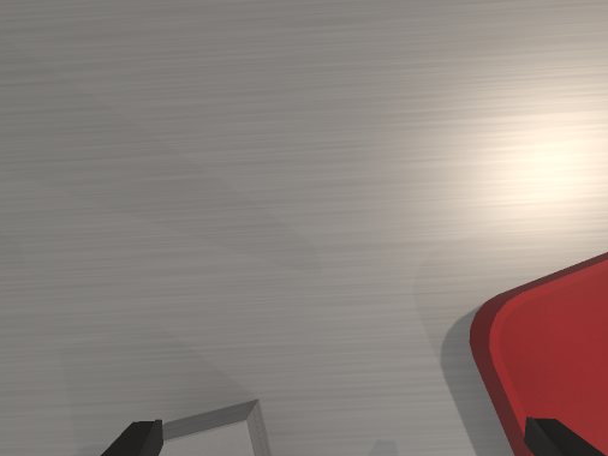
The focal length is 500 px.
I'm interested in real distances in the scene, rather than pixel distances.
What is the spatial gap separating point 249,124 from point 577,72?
0.117 m

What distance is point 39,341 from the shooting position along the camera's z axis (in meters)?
0.166

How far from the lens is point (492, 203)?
169 millimetres

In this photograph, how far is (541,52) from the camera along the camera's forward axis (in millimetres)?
177

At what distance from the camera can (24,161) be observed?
176 millimetres

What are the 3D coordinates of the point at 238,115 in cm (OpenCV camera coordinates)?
(-2.3, -4.0, 17.6)

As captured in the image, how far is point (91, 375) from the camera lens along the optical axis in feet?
0.538

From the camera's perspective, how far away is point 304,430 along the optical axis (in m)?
0.160

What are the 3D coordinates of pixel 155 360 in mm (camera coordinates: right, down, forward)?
(-49, 44, 164)

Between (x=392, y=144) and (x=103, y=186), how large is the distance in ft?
0.332

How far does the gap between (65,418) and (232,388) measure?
0.180 feet

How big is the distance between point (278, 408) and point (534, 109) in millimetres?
134

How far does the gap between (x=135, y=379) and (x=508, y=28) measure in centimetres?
17.7

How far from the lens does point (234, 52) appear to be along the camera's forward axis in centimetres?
18.0

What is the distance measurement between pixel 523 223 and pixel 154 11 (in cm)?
15.1

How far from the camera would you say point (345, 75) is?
0.583 ft

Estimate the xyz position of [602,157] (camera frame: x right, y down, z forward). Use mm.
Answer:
(102, -24, 171)

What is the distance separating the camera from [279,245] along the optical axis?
0.554 feet
